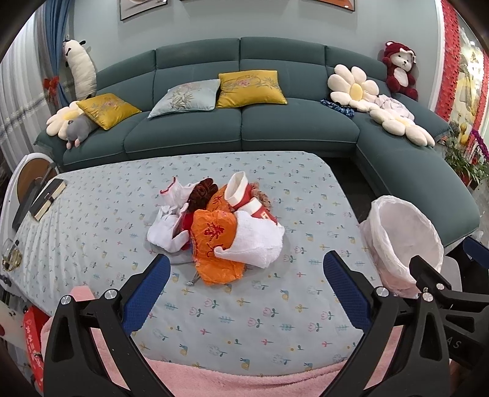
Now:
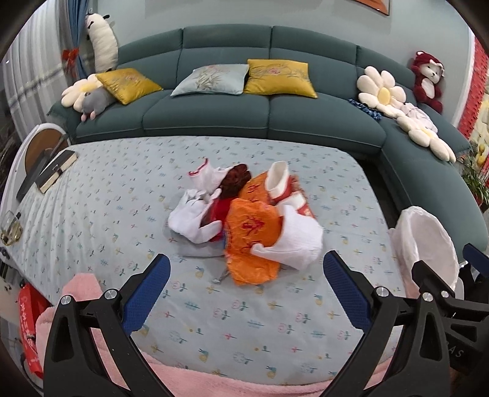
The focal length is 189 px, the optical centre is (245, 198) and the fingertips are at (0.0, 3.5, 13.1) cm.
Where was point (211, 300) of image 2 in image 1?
[186, 300]
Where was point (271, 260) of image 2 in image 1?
[234, 260]
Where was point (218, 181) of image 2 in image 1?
[186, 196]
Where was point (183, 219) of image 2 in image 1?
[159, 233]
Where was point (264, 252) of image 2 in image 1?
[223, 254]
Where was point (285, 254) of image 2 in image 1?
[243, 254]
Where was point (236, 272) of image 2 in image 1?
[204, 274]
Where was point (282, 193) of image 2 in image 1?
[240, 201]
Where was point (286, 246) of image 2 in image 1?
[242, 247]
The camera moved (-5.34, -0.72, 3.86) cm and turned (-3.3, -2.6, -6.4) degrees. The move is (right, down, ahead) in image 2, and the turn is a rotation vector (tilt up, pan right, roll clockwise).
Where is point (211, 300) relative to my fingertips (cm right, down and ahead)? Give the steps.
Match in image 1: (186, 300)
Lens distortion: too large to triangulate
Depth ~ 25.1 cm
Right of the camera ~ -5.1 cm
Down from the camera ~ 15.3 cm
Offset = (right, down, depth) - fingertips = (-5.1, 15.3, 25.1) - (0.0, 3.5, 13.1) = (-5.1, 11.8, 12.0) cm
Between the fingers? no
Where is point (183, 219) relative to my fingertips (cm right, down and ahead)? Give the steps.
Match in image 1: (159, 233)
Lens distortion: too large to triangulate
Depth ~ 31.7 cm
Right of the camera ~ -10.8 cm
Down from the camera ~ 3.7 cm
Offset = (right, down, depth) - fingertips = (-10.8, 3.7, 31.7) - (0.0, 3.5, 13.1) = (-10.8, 0.2, 18.6) cm
Between the fingers? no
